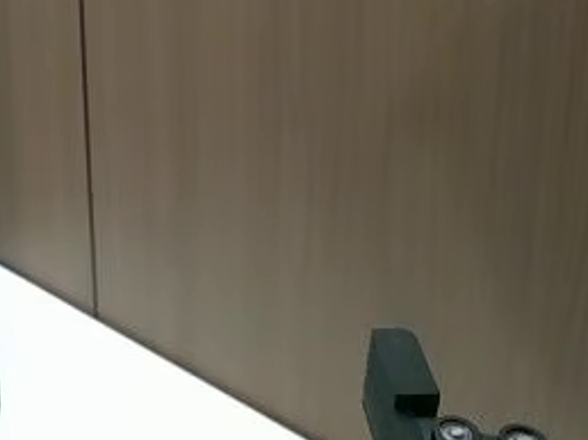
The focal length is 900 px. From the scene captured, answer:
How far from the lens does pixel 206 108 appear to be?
0.615 metres

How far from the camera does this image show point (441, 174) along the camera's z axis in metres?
0.501

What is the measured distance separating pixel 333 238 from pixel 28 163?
1.173 feet

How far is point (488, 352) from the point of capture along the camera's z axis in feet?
1.676

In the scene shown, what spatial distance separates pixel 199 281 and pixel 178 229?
0.042 metres

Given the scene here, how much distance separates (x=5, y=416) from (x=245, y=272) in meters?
0.203

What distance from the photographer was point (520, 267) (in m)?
0.483

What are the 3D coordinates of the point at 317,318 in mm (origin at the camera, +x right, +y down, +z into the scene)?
(13, 63, 596)

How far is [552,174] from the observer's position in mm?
457

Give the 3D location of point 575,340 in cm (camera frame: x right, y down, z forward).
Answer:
(13.4, 5.8, 47.4)

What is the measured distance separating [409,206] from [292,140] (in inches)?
3.52

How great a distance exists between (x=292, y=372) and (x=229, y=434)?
6.2 centimetres

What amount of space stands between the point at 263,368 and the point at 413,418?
0.494 meters

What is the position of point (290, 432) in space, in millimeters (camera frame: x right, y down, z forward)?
(-5, 145, 638)

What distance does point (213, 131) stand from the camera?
61.5 centimetres

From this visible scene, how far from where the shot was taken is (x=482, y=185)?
0.485 metres

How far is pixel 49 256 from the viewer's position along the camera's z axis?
816 millimetres

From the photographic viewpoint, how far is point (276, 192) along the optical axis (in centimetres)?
59.0
